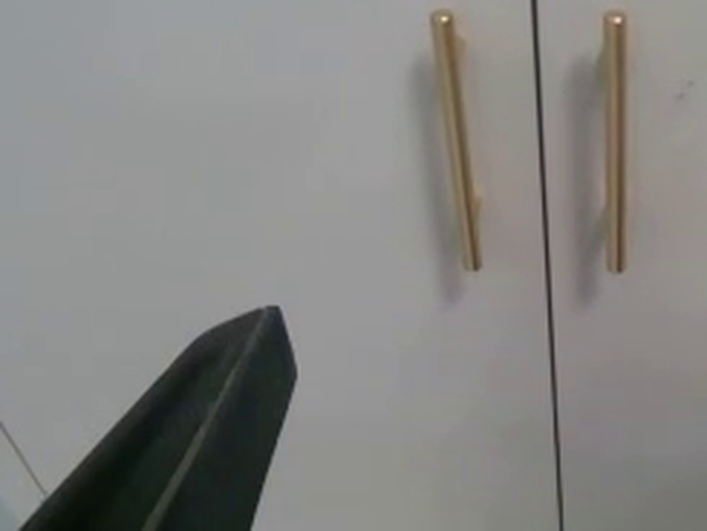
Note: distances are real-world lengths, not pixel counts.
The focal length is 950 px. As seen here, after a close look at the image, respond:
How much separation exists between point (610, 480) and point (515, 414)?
99mm

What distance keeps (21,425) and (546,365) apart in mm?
361

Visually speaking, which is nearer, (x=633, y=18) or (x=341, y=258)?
(x=633, y=18)

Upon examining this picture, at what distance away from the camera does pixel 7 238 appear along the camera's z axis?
0.593 meters

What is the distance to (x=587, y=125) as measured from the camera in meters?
0.484

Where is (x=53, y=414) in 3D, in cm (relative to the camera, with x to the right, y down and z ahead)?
(-19.6, 10.2, 68.5)

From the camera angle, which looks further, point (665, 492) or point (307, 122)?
point (665, 492)

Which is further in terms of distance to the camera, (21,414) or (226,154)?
(21,414)

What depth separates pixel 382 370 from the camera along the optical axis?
2.023 feet

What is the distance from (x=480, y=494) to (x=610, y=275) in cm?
22.5

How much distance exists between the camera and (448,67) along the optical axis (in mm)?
447

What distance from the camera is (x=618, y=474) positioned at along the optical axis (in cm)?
64.7

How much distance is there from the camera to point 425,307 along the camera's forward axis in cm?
57.8

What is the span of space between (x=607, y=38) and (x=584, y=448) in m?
0.312

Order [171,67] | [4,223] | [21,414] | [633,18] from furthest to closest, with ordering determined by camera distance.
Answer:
1. [21,414]
2. [4,223]
3. [171,67]
4. [633,18]

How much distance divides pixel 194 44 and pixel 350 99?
7.7 cm

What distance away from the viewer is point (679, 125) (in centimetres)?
47.3

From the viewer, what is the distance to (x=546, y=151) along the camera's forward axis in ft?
1.634

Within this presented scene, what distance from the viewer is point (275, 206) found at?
549 millimetres

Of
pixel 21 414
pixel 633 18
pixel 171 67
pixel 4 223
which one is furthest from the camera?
pixel 21 414

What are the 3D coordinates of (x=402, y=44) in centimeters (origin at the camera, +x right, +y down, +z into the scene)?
(2.6, -10.6, 47.5)

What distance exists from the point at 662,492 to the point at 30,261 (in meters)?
0.439

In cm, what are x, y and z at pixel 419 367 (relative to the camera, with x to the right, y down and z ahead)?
(4.4, 6.6, 61.0)
